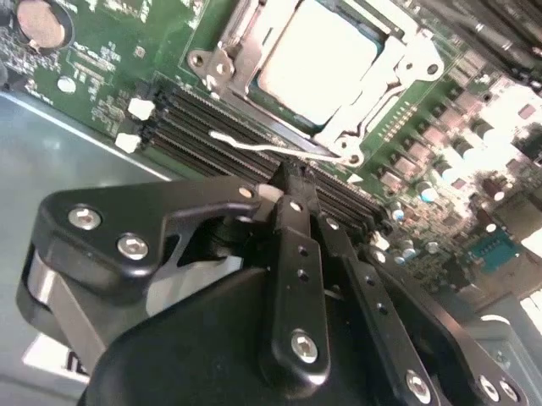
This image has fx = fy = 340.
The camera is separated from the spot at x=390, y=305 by 87 millimeters.
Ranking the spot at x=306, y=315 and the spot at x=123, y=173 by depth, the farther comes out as the spot at x=123, y=173.
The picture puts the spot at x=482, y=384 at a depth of 77 millimeters.
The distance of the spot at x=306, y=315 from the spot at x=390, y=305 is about 29 millimeters.
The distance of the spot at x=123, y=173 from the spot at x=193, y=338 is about 139 millimeters.
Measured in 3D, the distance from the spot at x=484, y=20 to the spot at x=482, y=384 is 141 millimeters.
